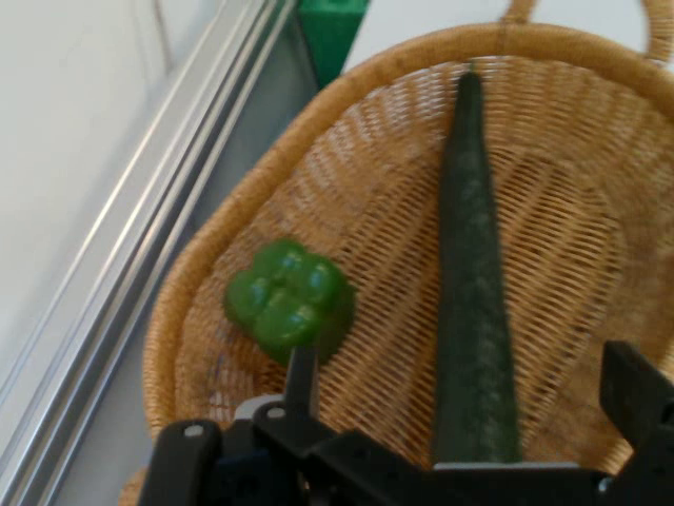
From the lens, point <51, 328> is about 51.9 cm away.
Point <38, 404> has a depth from the camera of 48.4 cm.
The camera's distance to point <362, 232> comes out to 44.5 cm.
Relative to the camera, point <24, 434> sits at a depth of 47.3 cm.
Between point <130, 22> and point <576, 117>, the nearer to the camera turns out to be point <576, 117>.
In camera coordinates, point <140, 80> has a depth of 63.5 cm.
The real-world distance between point <362, 232> and point <51, 328> is approximately 27.1 cm.
